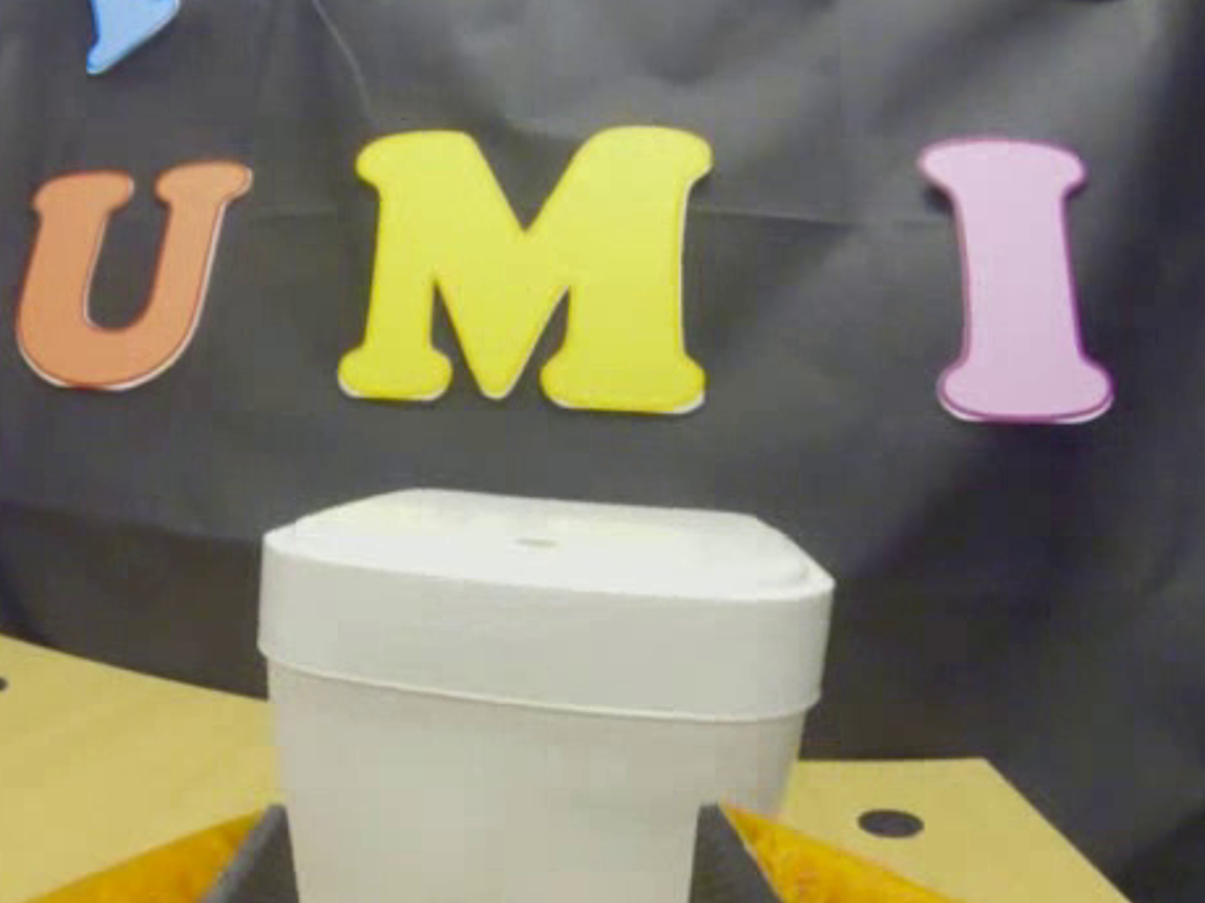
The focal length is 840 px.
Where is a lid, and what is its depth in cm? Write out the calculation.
Location: (441, 592)
Opposite edges: (262, 581), (826, 624)
Size in the image = √((826 - 262)² + (624 - 581)²) = 566 px
True size ≈ 18.8 cm
Distance from the camera = focal length · true size / size in the image = 840 · 18.8 / 566 = 27.9 cm
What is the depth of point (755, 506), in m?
0.72
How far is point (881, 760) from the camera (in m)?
0.70
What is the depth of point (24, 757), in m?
0.58
